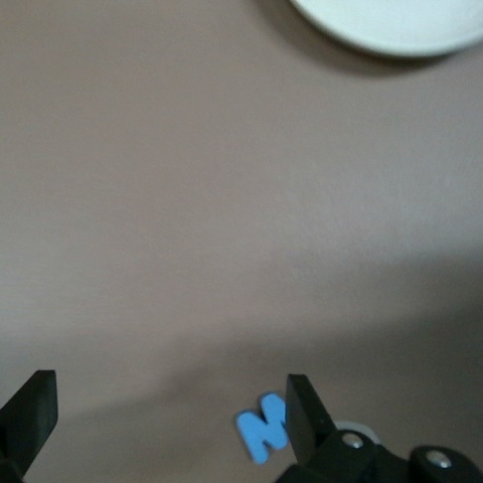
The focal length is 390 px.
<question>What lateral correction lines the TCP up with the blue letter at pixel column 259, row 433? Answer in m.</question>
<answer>right 0.049 metres</answer>
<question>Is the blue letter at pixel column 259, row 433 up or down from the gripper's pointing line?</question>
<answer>down</answer>
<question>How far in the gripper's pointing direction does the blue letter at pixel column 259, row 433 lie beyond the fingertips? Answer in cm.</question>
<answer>7.4 centimetres</answer>
